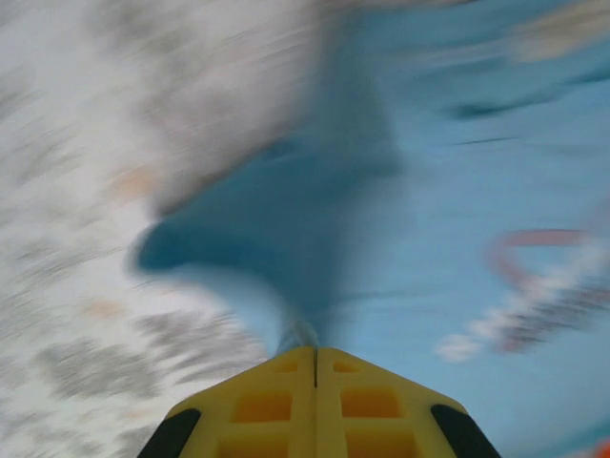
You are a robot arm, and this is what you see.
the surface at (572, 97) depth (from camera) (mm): 190
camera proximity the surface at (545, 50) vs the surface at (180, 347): surface at (545, 50)
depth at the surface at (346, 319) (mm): 240
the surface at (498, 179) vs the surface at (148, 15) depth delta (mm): 76
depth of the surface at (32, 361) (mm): 204
